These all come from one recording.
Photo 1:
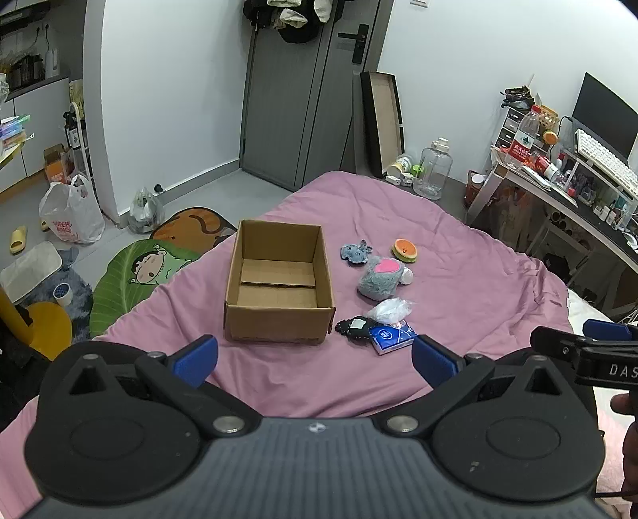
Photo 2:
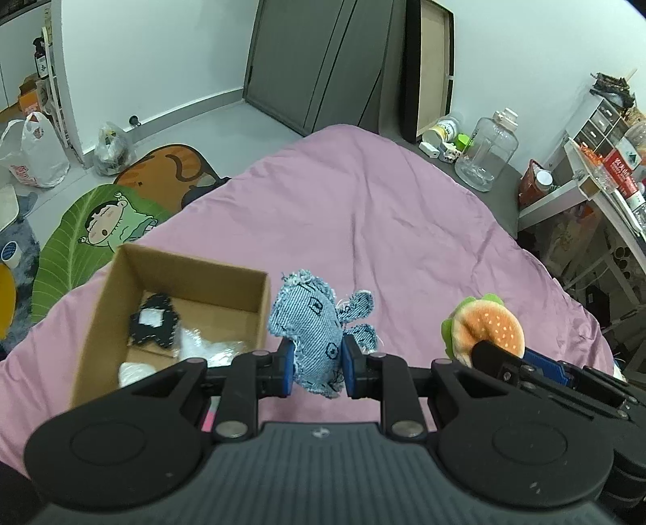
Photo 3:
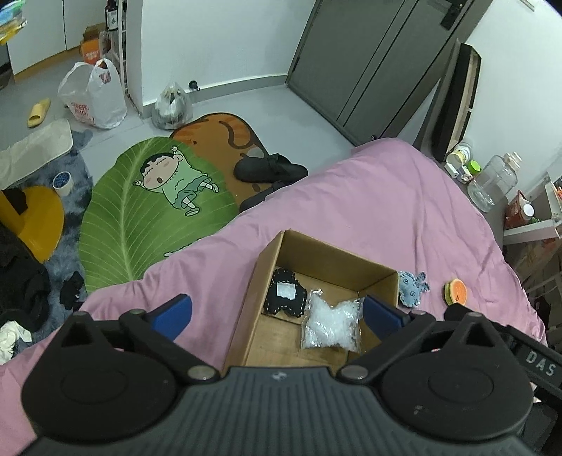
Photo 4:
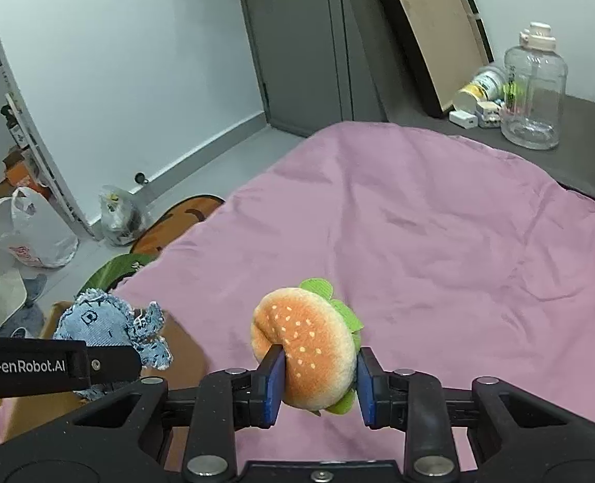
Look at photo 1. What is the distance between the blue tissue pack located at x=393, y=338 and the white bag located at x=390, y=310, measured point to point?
The segment joining the blue tissue pack located at x=393, y=338 and the white bag located at x=390, y=310 has a length of 5.2 centimeters.
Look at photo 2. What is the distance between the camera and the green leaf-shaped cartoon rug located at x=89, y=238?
From where the picture was taken, the green leaf-shaped cartoon rug located at x=89, y=238 is about 79.4 centimeters away.
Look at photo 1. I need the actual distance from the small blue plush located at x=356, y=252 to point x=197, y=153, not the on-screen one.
Point x=197, y=153 lies at a distance from the small blue plush located at x=356, y=252 of about 133.7 centimeters.
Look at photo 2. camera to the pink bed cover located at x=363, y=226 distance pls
The depth of the pink bed cover located at x=363, y=226 is 45.4 centimeters.
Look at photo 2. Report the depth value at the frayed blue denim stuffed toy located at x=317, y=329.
The distance from the camera to the frayed blue denim stuffed toy located at x=317, y=329 is 14.1 centimeters.
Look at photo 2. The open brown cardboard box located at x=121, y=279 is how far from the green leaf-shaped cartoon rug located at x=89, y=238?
Straight-line distance, the green leaf-shaped cartoon rug located at x=89, y=238 to the open brown cardboard box located at x=121, y=279: 80.1 centimeters.
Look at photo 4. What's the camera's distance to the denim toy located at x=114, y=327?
The picture puts the denim toy located at x=114, y=327 at a depth of 19.5 centimeters.
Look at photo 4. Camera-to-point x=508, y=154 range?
The depth of point x=508, y=154 is 51.8 centimeters.
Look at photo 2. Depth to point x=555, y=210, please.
Measured from the camera, point x=555, y=210 is 55.1 centimeters away.
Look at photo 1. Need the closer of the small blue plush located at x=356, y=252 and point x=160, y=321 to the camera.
In the comparison between the small blue plush located at x=356, y=252 and point x=160, y=321, the closer to the camera is point x=160, y=321.
